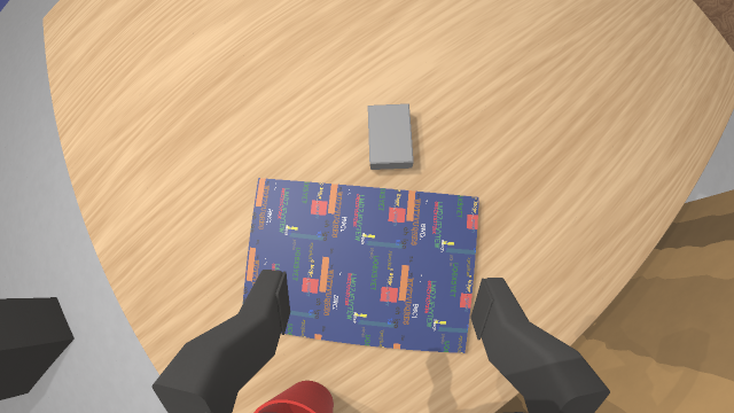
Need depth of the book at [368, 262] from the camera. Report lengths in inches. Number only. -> 14.0
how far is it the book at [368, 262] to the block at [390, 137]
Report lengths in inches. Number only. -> 5.3
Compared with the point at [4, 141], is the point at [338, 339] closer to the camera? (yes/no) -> yes
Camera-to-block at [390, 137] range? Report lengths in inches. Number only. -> 14.3
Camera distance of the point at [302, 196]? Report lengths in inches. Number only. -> 14.6
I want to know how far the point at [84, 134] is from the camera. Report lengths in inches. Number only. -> 16.9
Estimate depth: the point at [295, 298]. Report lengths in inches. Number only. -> 13.9
